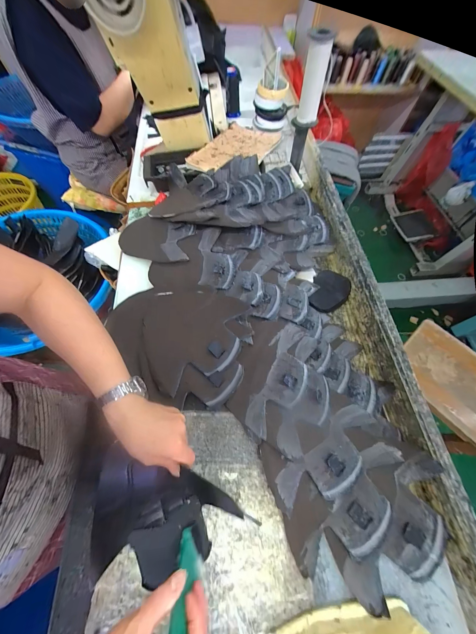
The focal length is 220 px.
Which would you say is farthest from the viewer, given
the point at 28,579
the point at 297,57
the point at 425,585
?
the point at 297,57

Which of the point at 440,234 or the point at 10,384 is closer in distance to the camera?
the point at 10,384

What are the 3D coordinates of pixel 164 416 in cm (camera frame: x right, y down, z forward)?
(-9.7, 13.1, 29.4)

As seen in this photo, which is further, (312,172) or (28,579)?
(312,172)

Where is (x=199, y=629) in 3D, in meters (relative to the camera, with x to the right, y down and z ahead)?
(-0.036, 0.289, 0.205)

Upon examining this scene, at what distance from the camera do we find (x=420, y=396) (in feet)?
1.187

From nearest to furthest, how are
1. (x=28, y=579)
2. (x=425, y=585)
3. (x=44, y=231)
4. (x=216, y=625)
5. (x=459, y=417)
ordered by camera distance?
(x=216, y=625), (x=425, y=585), (x=28, y=579), (x=459, y=417), (x=44, y=231)

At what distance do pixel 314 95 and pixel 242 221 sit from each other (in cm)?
35.1

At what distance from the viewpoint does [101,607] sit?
10.59 inches

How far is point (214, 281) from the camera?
18.77 inches

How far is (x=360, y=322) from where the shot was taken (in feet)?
1.571

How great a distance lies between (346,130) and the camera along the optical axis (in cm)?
199.5

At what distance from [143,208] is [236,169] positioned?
278mm

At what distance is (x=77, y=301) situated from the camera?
29.6 centimetres

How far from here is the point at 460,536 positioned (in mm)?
291

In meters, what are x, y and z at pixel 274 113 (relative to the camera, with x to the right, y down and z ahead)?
(0.123, -0.681, 0.743)

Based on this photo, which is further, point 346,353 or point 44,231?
point 44,231

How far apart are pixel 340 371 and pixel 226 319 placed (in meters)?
0.245

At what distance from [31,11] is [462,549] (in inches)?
54.97

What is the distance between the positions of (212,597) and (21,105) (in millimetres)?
2126

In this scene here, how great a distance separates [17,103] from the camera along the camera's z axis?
1.225 m

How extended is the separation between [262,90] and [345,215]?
503 mm

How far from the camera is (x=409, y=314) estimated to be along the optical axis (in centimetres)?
145.4
